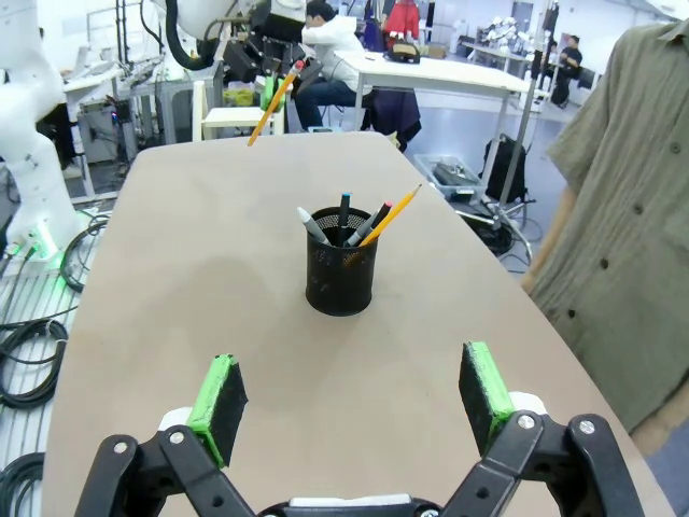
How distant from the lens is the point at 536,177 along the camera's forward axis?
3.012m

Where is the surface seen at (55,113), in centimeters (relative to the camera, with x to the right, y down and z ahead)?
(-180.5, -96.1, 180.9)

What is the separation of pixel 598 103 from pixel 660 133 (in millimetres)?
133

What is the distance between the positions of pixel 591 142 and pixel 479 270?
26.7 centimetres

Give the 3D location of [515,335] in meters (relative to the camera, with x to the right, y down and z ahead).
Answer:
(0.205, 0.081, 0.438)

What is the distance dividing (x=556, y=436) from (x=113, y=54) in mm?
3140

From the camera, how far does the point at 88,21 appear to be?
2.242 meters

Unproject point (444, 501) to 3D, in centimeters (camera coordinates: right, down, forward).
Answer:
(8.3, 19.7, 28.3)

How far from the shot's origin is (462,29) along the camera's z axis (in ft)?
18.386

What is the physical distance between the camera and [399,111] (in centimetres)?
281.4

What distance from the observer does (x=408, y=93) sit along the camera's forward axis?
2773 millimetres

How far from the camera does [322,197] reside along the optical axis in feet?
2.152

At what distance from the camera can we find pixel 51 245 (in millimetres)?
655

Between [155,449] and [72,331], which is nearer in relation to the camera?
[155,449]

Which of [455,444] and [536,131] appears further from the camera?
[536,131]

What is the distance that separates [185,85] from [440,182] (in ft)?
5.548

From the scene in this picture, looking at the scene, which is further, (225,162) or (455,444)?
(225,162)

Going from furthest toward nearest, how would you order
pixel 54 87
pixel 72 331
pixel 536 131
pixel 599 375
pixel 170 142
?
pixel 536 131, pixel 170 142, pixel 54 87, pixel 599 375, pixel 72 331

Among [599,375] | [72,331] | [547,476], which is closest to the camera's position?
[547,476]

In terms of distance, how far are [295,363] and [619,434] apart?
36.5cm

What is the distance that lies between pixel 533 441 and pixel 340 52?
2476 millimetres

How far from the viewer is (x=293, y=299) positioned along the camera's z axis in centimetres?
46.1

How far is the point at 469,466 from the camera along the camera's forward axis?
309 millimetres
